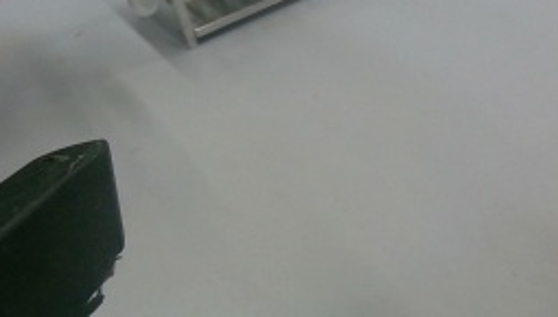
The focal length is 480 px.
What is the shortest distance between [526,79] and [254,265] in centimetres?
19.6

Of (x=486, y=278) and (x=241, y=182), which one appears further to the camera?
(x=241, y=182)

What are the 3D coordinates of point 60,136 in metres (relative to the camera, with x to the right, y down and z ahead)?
(-0.135, -0.014, 0.306)

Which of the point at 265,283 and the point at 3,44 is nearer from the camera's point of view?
the point at 265,283

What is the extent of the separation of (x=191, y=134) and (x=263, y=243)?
0.097m

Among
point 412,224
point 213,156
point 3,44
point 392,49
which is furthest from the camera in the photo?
point 3,44

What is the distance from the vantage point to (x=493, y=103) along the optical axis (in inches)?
10.43

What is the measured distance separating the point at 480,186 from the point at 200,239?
0.447 feet

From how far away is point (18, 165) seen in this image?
29.2 centimetres

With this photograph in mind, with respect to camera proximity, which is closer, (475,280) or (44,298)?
(44,298)

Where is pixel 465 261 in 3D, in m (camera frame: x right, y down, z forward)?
(0.079, 0.043, 0.195)

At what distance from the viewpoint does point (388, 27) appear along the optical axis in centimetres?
34.5

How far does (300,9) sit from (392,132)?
0.168 metres

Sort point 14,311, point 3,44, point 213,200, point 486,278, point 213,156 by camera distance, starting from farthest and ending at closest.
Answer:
point 3,44 > point 213,156 > point 213,200 > point 486,278 > point 14,311

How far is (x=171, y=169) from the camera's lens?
267 millimetres

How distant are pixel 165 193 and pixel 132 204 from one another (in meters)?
0.017

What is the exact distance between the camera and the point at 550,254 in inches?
7.48

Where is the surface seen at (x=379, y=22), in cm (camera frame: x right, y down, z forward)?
(7.6, -10.1, 35.0)

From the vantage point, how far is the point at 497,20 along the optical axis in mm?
329

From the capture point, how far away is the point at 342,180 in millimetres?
241

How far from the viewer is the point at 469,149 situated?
242 mm

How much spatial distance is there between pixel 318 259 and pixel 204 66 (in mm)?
186

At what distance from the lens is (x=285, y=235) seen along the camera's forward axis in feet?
0.726
